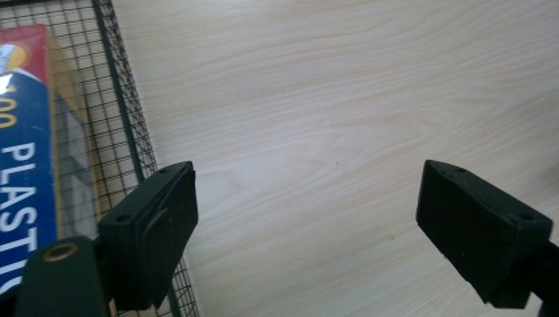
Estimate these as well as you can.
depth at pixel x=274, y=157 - 26.8 centimeters
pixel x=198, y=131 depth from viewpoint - 26.1 centimeters
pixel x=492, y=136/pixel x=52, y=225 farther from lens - pixel x=492, y=136
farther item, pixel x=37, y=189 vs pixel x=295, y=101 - pixel x=295, y=101
